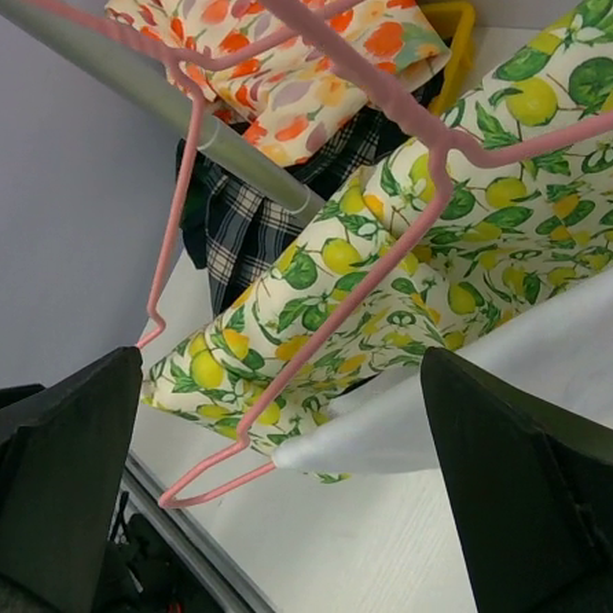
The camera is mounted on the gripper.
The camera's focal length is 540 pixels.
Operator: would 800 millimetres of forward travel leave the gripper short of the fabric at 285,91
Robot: No
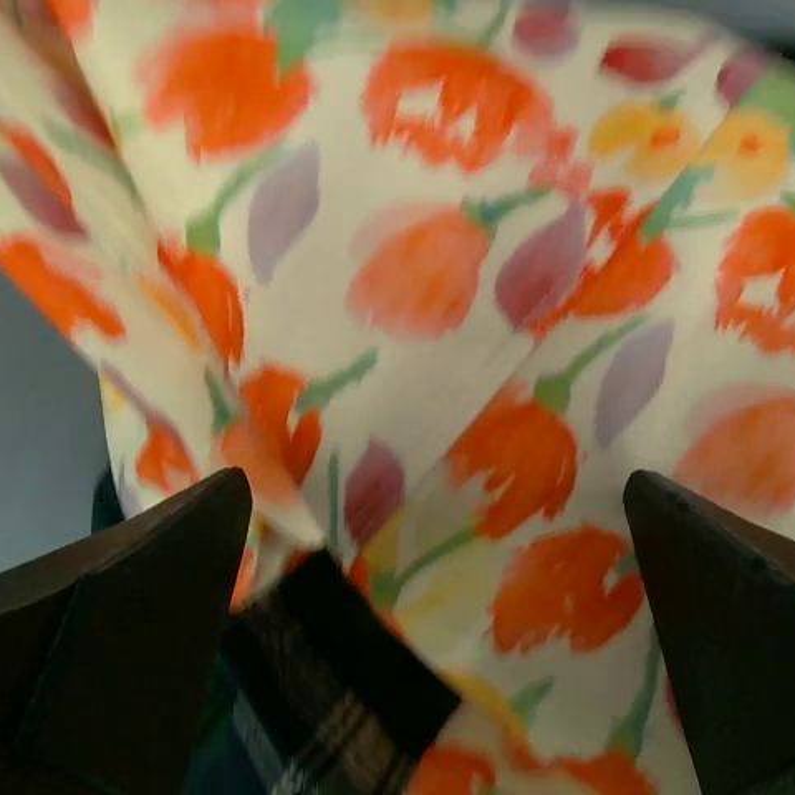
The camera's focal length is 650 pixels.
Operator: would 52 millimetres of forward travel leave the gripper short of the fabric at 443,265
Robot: No
